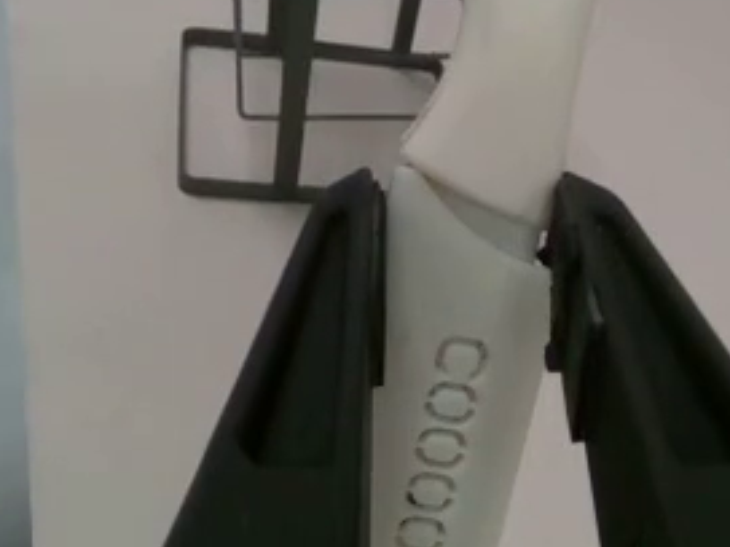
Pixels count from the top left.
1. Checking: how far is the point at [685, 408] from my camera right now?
87 millimetres.
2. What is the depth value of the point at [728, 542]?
70 millimetres.
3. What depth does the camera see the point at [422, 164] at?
114 millimetres.
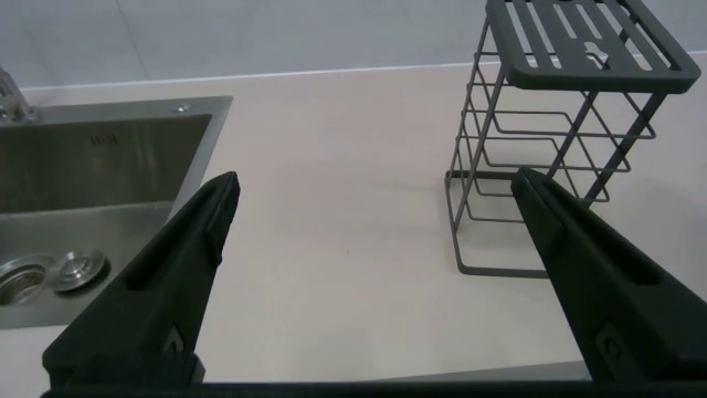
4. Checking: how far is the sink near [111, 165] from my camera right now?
611 millimetres.
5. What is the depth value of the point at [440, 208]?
411 millimetres.
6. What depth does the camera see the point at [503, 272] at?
341 millimetres.
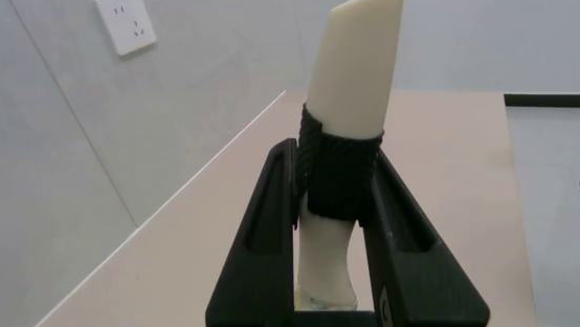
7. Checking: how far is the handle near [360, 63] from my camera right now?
72 millimetres.
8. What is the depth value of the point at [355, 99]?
75 millimetres.
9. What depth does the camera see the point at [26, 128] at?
393 millimetres.
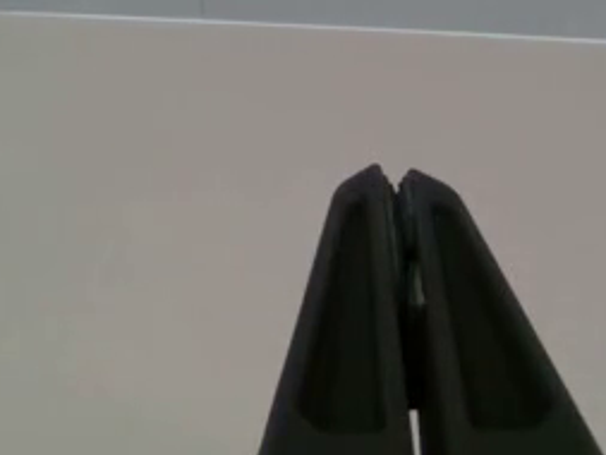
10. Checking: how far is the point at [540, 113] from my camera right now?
521 millimetres.
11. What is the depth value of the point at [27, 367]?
378 millimetres.
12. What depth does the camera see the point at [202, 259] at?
426 millimetres.
